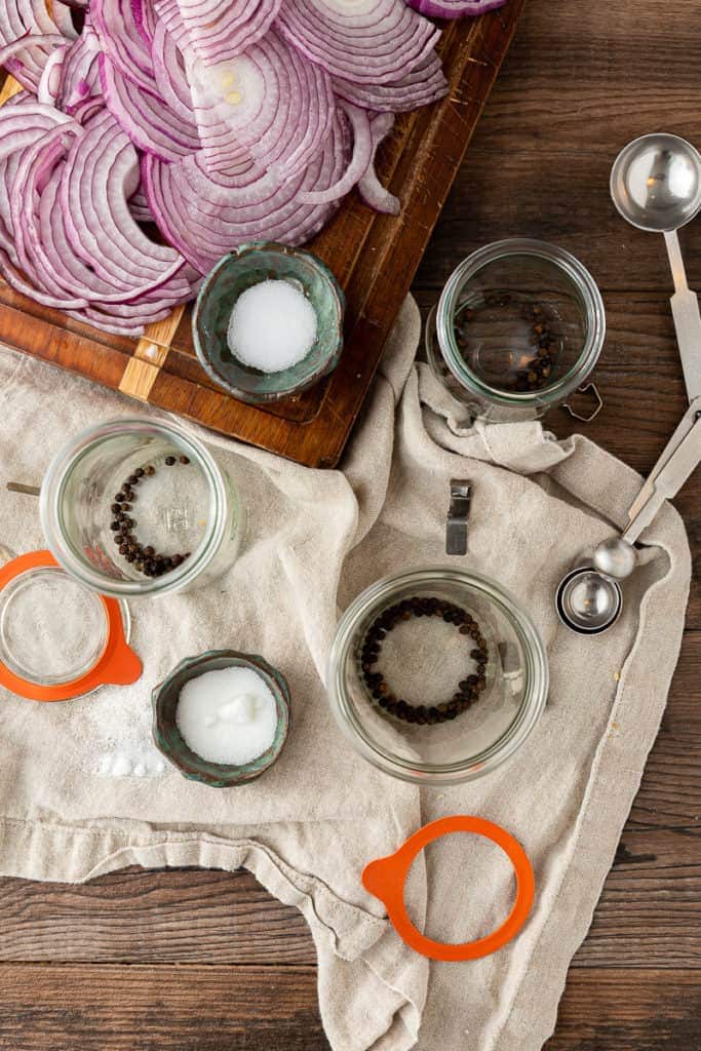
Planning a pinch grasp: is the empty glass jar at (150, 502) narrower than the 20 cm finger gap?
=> Yes.
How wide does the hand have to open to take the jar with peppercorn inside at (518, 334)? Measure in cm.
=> About 9.0 cm.
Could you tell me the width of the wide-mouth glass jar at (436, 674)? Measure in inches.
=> That'd be about 4.4 in.
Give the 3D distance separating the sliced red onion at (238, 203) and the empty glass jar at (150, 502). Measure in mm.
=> My estimate is 160 mm.
